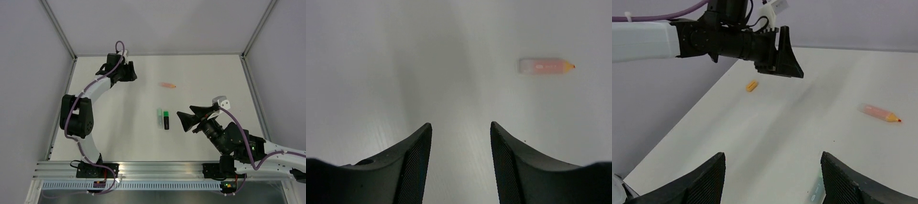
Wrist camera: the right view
If the gripper were to line up with the mint pen at (814,195), would it shift left or right?
right
